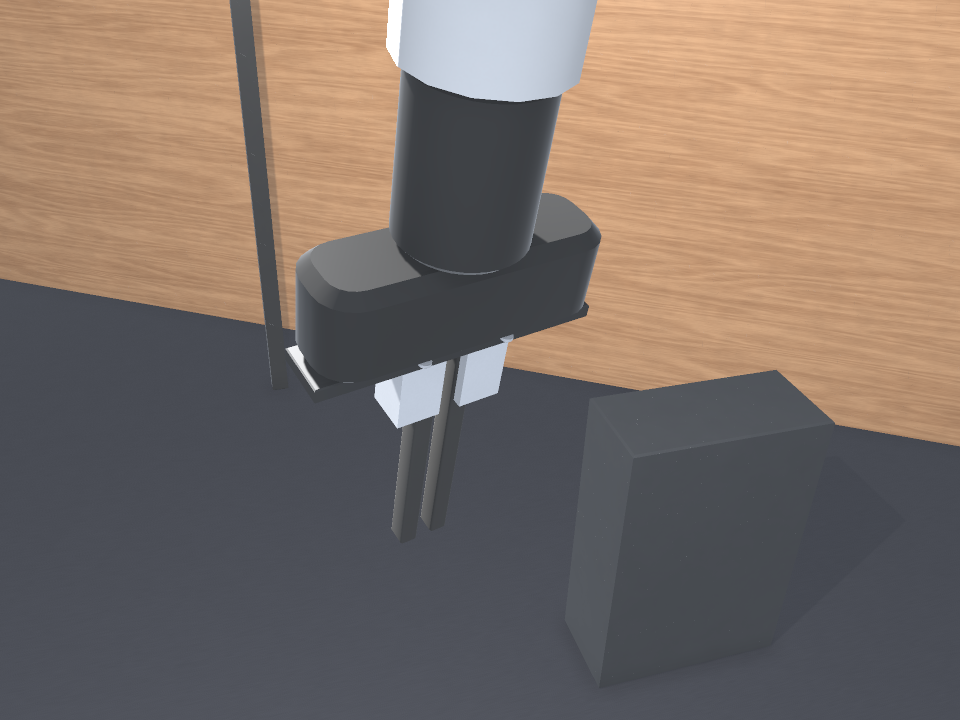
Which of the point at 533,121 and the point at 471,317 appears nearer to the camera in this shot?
the point at 533,121

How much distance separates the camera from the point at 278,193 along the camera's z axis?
293.4cm

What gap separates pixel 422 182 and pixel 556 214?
69 mm

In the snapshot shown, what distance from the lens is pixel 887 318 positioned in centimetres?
257.4

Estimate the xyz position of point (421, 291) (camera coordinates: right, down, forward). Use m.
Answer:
(-0.018, -0.021, 0.275)

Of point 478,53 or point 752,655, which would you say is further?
point 752,655

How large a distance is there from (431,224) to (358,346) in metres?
0.044

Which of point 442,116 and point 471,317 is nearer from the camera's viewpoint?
point 442,116

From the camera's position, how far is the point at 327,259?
275 millimetres

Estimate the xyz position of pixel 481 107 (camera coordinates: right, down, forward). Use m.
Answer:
(0.000, -0.068, 0.238)

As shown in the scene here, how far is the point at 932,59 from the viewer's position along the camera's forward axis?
2.216 m

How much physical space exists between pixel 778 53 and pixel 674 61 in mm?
265

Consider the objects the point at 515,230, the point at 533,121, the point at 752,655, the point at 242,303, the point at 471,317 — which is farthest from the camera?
the point at 242,303

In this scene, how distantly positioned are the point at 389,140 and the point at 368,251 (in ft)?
8.345

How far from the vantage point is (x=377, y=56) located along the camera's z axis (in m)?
2.609

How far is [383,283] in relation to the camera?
0.885 ft

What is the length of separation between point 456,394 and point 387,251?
76 mm

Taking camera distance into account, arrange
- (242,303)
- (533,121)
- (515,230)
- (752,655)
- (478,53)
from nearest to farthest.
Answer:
(478,53), (533,121), (515,230), (752,655), (242,303)

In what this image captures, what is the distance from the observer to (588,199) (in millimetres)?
2647

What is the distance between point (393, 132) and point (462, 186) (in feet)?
8.386

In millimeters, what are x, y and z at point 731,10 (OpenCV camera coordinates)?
(648, -900, 2287)

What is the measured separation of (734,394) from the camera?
176.6 centimetres

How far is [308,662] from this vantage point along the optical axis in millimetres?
1945
